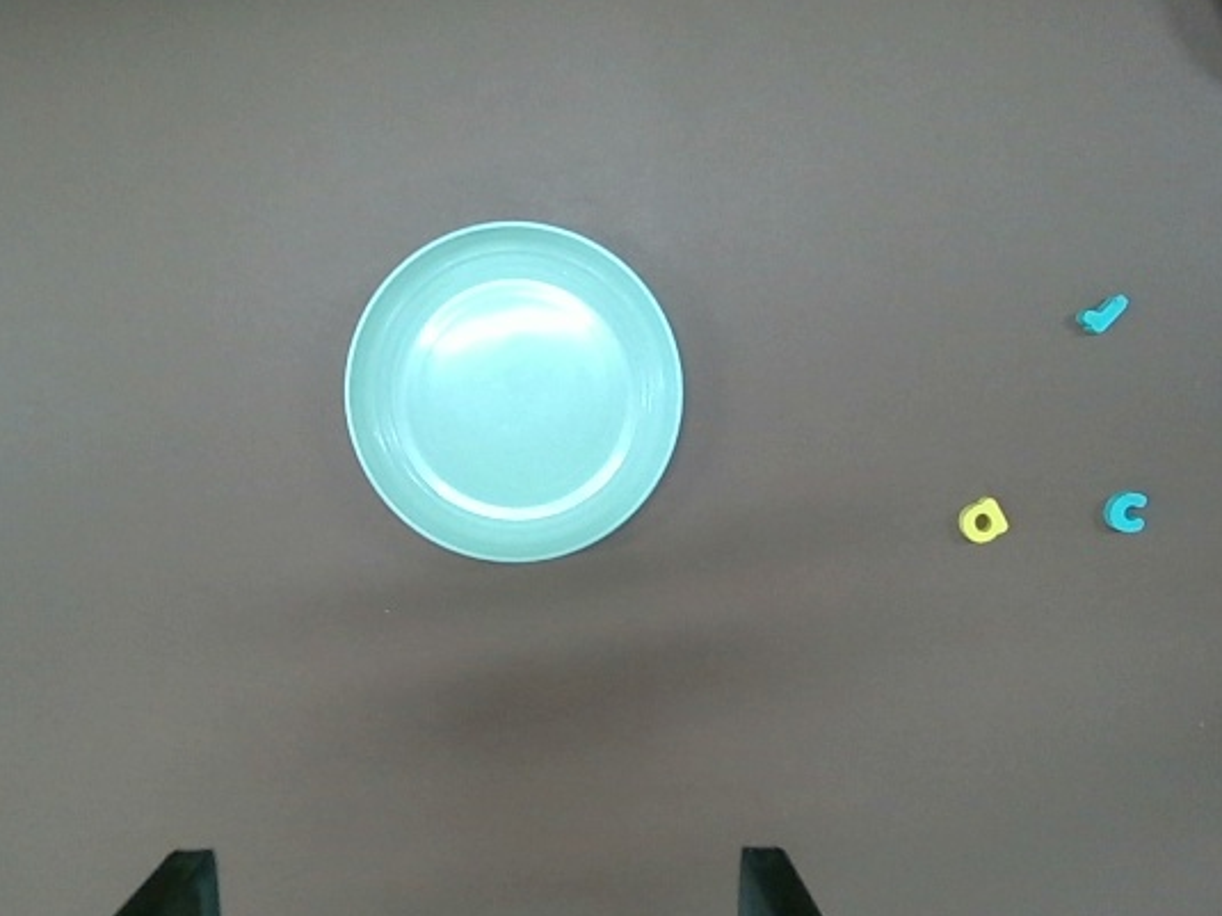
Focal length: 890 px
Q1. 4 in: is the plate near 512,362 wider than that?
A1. Yes.

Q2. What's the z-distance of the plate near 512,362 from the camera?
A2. 20.9 in.

